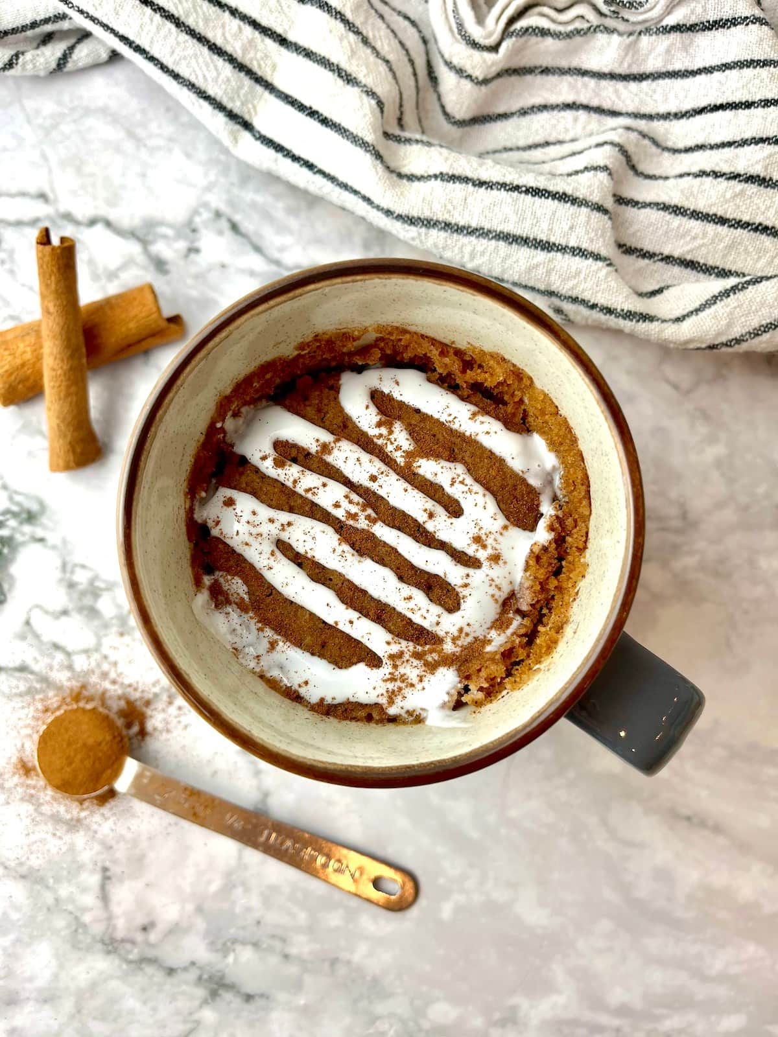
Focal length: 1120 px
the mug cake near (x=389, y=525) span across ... 86 millimeters
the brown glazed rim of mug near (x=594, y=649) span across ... 102 millimeters
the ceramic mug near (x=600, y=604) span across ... 105 millimeters
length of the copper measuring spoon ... 94 millimeters
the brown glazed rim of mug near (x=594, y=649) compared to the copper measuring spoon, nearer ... the brown glazed rim of mug
